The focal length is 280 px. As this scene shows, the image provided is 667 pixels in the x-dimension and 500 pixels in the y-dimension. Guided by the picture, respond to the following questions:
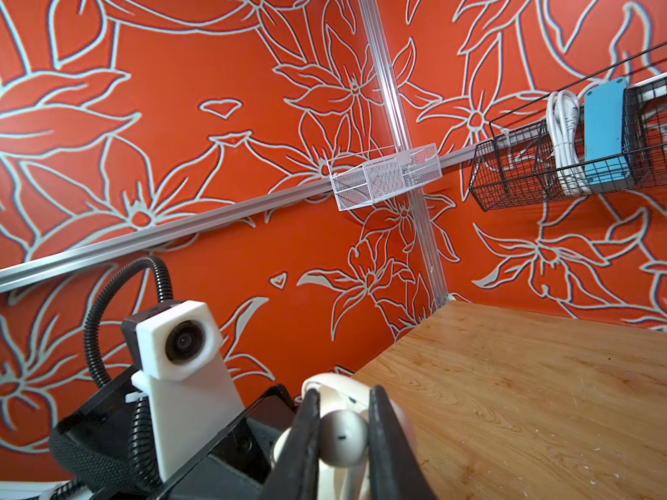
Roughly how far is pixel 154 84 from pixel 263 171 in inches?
9.58

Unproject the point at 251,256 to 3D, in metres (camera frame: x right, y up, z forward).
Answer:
(-0.179, -0.012, 0.625)

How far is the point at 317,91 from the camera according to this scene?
71.7cm

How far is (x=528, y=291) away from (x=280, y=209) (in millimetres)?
641

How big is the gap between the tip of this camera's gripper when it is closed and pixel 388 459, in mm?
33

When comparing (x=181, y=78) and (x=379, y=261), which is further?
(x=379, y=261)

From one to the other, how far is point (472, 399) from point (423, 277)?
1.463ft

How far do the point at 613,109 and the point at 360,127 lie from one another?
53.5 cm

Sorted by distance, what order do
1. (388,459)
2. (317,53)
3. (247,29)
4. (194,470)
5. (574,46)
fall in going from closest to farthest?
(388,459) → (194,470) → (574,46) → (247,29) → (317,53)

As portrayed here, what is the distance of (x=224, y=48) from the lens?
23.74 inches

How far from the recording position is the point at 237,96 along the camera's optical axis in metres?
0.61

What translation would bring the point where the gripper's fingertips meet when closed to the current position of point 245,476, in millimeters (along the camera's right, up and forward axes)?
(-42, -46, 34)

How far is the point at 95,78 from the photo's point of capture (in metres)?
0.50

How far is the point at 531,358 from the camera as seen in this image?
525 millimetres

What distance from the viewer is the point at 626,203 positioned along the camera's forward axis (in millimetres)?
486

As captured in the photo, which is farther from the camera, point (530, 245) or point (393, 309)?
point (393, 309)

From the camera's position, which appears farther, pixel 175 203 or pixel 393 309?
pixel 393 309

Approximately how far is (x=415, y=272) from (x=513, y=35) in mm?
591

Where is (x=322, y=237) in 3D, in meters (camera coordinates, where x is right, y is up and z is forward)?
(-0.027, 0.030, 0.716)

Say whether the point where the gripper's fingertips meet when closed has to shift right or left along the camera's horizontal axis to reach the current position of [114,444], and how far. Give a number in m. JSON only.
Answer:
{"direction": "left", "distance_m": 0.141}

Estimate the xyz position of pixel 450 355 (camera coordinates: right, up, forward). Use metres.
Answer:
(0.261, -0.218, 0.619)

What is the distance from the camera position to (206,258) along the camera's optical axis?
58.1cm

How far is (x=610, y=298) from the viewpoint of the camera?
1.804 feet

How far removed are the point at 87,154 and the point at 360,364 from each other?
28.11 inches

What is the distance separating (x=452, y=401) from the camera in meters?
0.50

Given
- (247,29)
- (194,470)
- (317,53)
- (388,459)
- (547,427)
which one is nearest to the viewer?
(388,459)

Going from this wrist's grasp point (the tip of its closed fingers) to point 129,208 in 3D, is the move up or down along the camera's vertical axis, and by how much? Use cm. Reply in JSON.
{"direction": "up", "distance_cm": 11.8}
